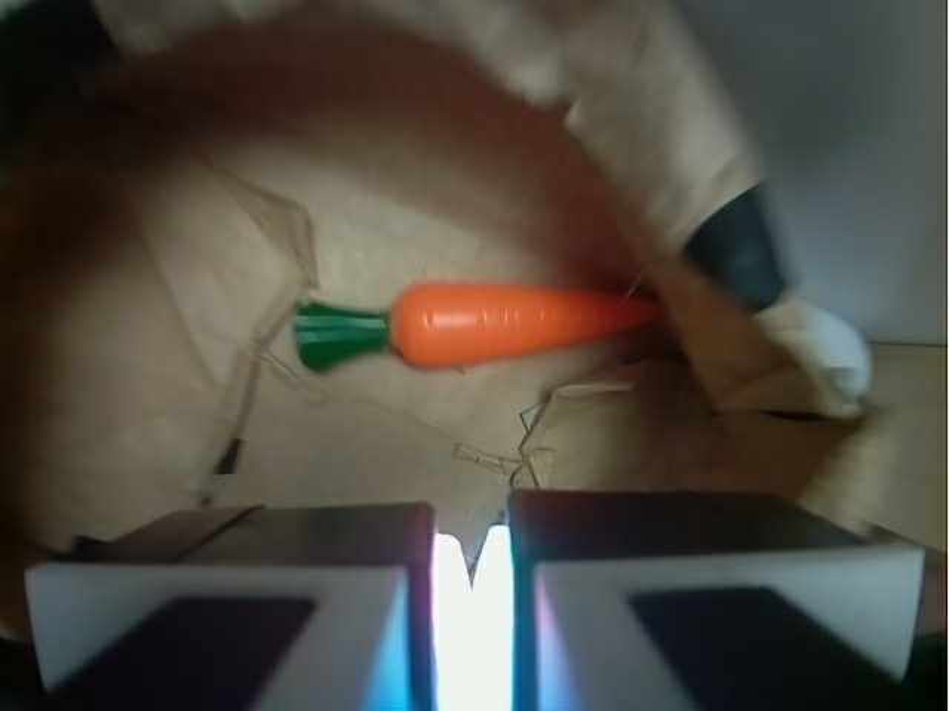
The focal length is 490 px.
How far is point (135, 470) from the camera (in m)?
0.164
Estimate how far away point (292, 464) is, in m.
0.174
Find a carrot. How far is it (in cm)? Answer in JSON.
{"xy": [439, 325], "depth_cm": 16.3}
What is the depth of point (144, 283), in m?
0.158
